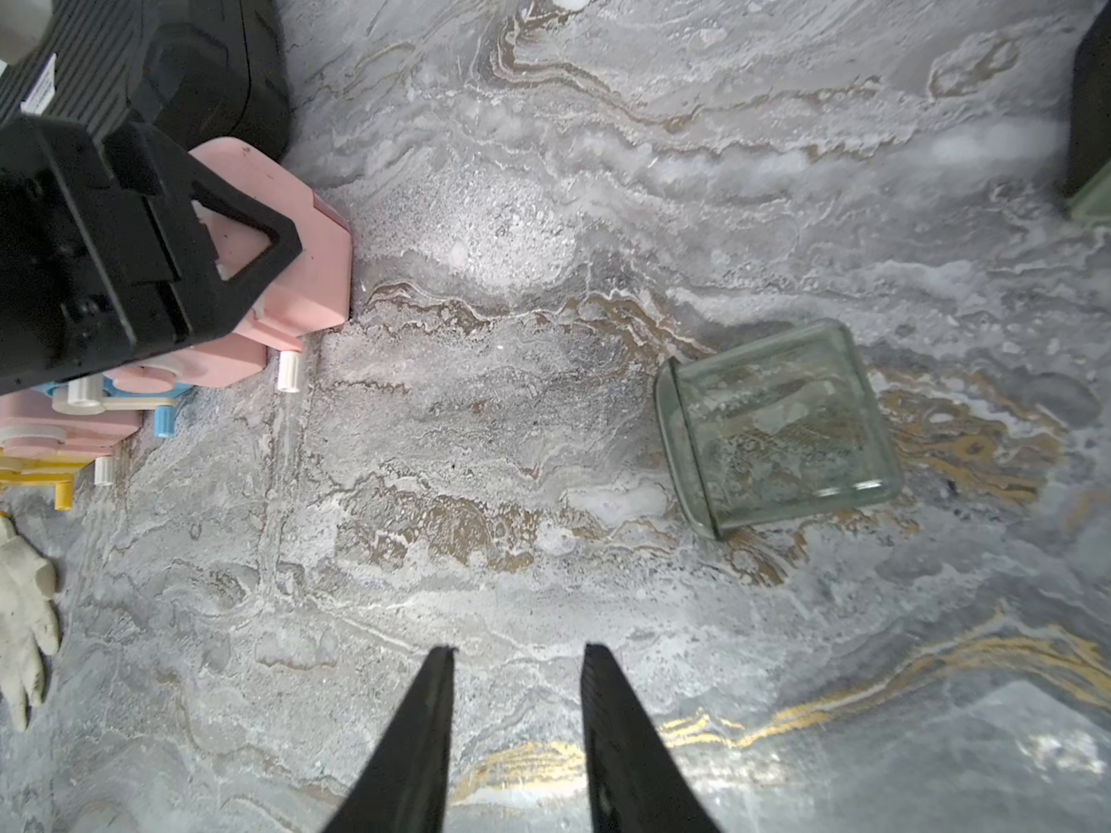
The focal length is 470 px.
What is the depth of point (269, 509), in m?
0.28
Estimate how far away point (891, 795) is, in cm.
13.0
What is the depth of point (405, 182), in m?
0.26
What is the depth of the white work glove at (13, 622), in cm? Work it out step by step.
Real size ~ 19.1 cm
Edge pixels: (9, 520), (18, 729)
Size in the image = sqrt((18 - 9)**2 + (729 - 520)**2) = 209 px
Distance = focal length * real size / size in the image = 470 * 19.1 / 209 = 43.0 cm
